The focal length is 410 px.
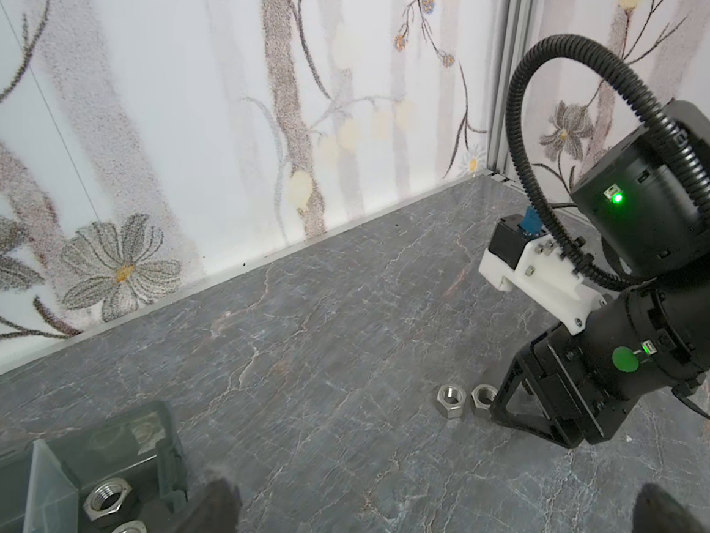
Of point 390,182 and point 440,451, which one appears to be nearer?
point 440,451

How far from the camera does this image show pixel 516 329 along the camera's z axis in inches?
15.26

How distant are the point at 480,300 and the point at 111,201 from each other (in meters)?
0.367

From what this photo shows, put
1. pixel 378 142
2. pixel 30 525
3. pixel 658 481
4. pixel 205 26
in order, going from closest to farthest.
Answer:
pixel 30 525 → pixel 658 481 → pixel 205 26 → pixel 378 142

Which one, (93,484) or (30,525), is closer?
(30,525)

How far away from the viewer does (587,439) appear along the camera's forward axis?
0.741 ft

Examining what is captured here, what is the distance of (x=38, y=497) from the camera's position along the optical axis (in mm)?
256

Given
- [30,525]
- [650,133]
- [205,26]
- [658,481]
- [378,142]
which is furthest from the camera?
[378,142]

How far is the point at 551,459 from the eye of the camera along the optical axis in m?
0.287

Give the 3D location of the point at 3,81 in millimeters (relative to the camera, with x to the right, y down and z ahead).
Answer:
(-254, -129, 359)

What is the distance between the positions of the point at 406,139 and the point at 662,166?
46.5 centimetres

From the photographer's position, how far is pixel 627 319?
202 millimetres

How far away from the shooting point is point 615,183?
17.0 cm

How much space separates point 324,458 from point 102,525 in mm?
135

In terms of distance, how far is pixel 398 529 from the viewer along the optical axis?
0.873 feet

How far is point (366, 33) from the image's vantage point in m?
0.500

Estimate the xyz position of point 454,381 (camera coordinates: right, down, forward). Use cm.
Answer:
(8.8, 9.4, 34.7)

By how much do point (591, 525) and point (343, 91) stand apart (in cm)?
48.0

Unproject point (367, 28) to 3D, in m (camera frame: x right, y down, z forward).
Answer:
(0.020, -0.269, 0.498)

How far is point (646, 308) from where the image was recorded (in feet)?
0.631

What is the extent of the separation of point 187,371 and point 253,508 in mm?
135

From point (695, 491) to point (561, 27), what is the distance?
22.47 inches

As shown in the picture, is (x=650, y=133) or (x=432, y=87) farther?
(x=432, y=87)
